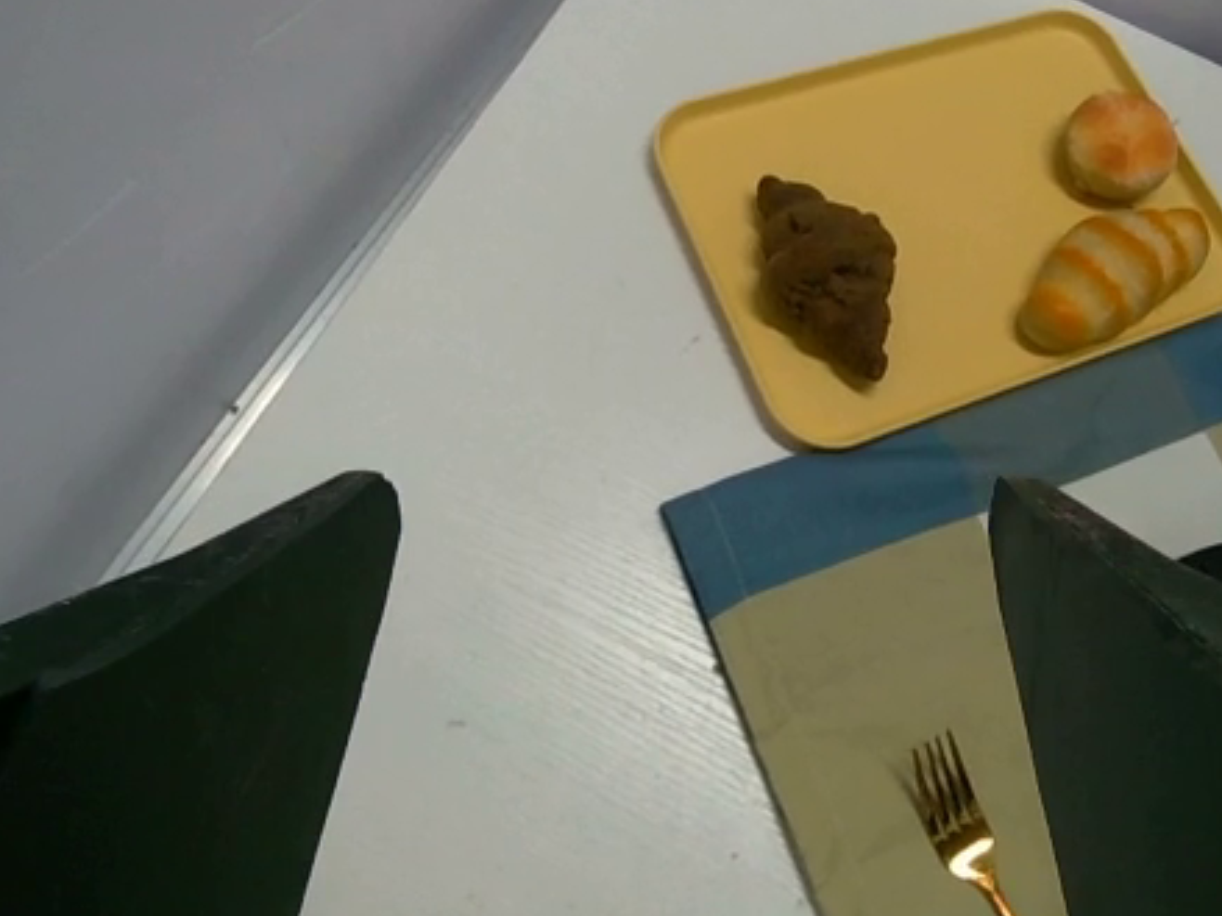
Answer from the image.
**Suppose you stand behind the camera facing the same way. Which shoulder, right or left, is the smooth pale roll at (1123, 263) closer to? Return JSON.**
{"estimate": "right"}

**Which edge of the photo, right or left, is the smooth pale roll farther from? Return JSON.**
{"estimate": "left"}

